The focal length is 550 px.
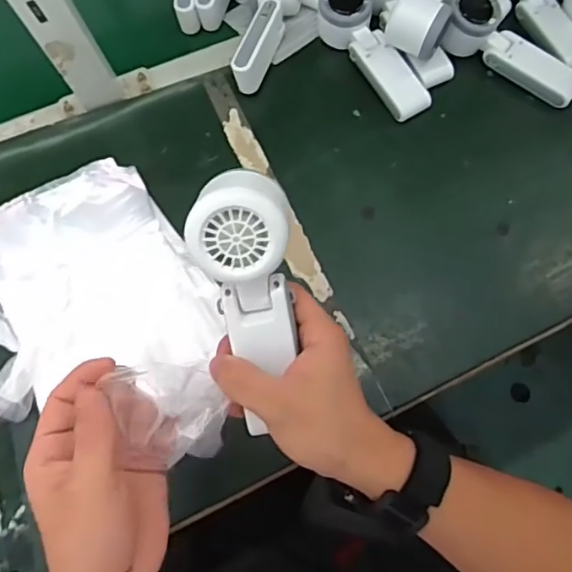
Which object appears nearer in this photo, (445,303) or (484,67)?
(445,303)

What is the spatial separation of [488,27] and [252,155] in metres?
0.284

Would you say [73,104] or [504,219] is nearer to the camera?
[504,219]

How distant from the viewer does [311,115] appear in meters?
0.566

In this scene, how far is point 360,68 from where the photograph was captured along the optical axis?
1.824 feet

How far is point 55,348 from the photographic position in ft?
1.507

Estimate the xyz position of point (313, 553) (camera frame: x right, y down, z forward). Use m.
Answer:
(0.035, 0.281, 0.630)

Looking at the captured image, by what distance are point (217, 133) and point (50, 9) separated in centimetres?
18.3

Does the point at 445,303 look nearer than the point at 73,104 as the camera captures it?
Yes

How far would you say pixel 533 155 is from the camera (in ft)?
1.749

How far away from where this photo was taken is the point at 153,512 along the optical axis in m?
0.358

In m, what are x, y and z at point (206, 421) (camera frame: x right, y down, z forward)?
(-0.046, 0.080, 0.358)

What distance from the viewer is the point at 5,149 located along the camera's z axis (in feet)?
1.849

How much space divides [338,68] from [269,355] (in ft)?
1.226

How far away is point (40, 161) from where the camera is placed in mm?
569

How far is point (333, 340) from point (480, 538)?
0.160 meters

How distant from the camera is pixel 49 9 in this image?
463 mm

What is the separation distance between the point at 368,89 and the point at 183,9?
0.227 m

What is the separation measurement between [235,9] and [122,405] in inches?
19.20

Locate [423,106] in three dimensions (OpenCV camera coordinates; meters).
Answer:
(0.147, -0.191, 0.543)

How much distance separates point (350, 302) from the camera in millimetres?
501
